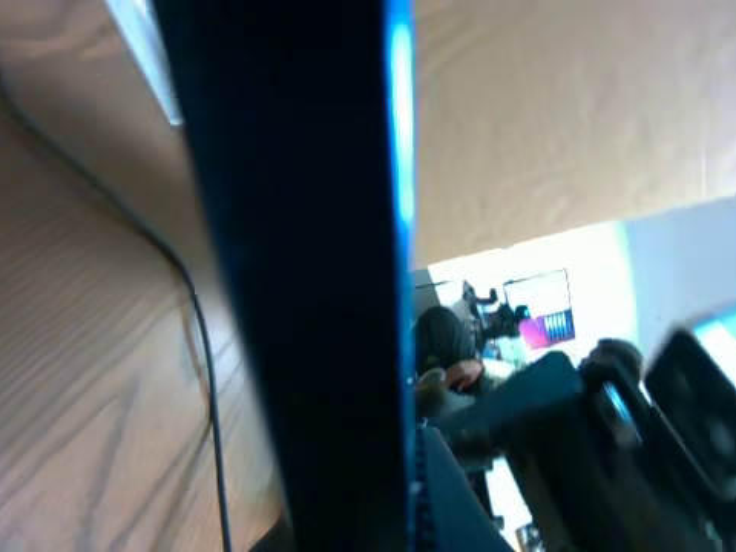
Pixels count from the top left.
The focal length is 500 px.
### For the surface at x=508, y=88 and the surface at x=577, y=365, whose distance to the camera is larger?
the surface at x=508, y=88

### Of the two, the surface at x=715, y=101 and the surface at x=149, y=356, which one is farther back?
the surface at x=715, y=101

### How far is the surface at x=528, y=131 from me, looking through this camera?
78.6 centimeters

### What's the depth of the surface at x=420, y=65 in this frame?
77.1 centimeters

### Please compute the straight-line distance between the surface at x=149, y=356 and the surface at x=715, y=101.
81.9 centimeters

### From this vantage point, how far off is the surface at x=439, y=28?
73.9 centimeters

